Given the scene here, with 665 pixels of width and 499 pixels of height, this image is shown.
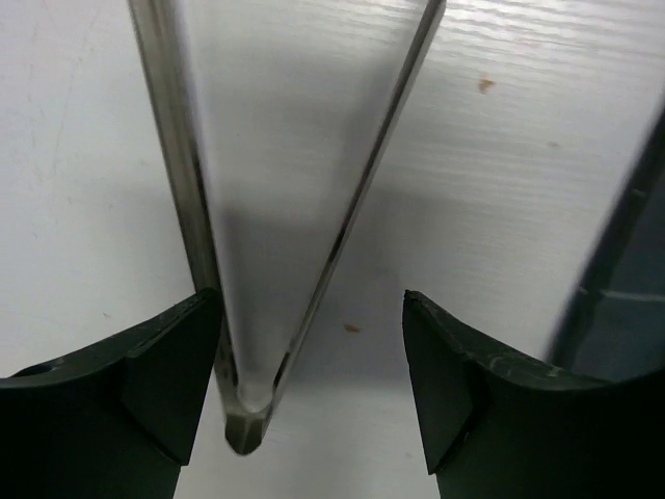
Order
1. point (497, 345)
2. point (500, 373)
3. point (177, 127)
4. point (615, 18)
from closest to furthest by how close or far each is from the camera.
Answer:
point (500, 373) < point (497, 345) < point (615, 18) < point (177, 127)

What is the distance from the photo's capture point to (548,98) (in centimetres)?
12.5

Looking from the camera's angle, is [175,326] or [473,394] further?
[175,326]

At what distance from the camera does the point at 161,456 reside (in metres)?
0.098

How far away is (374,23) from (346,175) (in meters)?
0.048

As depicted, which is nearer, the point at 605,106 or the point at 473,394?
the point at 473,394

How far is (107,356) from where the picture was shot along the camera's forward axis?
0.085 meters

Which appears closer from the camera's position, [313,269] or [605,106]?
[605,106]

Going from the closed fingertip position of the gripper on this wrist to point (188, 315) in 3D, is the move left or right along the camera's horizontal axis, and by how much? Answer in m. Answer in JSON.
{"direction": "left", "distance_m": 0.034}

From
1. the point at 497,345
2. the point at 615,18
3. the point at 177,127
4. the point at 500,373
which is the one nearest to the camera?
the point at 500,373

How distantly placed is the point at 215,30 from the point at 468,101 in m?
0.084

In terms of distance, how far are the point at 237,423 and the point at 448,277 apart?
0.131 metres

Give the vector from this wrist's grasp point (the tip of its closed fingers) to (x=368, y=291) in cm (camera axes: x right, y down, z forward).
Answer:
(2.3, -0.1, 1.4)

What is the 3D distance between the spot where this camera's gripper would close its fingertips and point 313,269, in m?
0.017

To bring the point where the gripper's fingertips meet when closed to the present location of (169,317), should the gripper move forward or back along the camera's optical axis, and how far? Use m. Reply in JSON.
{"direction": "back", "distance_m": 0.038}

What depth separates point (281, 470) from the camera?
0.719ft

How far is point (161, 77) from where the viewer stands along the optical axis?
139mm

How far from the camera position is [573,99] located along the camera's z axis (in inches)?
4.90

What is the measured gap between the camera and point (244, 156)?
147 millimetres

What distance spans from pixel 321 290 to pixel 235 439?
105 mm

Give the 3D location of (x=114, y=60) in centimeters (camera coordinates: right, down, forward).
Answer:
(-7.2, -6.6, 13.9)

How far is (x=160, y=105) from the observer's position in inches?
5.65

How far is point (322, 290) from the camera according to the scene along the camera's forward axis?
0.167m

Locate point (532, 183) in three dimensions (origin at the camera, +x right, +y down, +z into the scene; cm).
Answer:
(7.0, -2.4, 13.7)

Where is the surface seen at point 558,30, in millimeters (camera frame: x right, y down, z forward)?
(68, -65, 118)

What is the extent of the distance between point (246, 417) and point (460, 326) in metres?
0.139

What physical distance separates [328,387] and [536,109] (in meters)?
0.139
